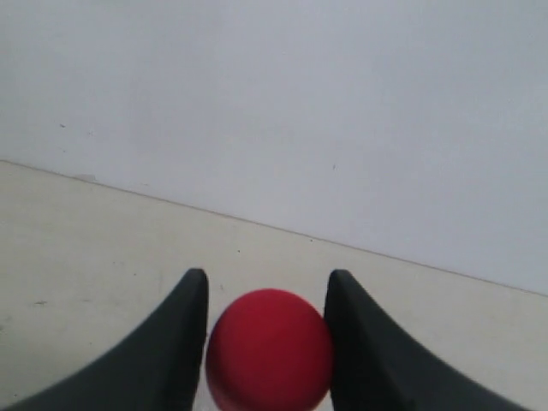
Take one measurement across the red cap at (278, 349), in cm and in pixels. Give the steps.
True size: about 3.0 cm
Edges: (207, 349), (332, 349)
Apparent size = 332 - 207 = 125 px
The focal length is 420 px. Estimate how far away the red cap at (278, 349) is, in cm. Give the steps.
Distance from the camera = focal length * true size / apparent size = 420 * 3.0 / 125 = 10.1 cm
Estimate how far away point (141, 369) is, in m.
0.070
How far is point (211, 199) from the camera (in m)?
0.389
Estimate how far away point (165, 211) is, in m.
0.397
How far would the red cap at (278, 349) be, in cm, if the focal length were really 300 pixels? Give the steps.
Distance from the camera = focal length * true size / apparent size = 300 * 3.0 / 125 = 7.2 cm
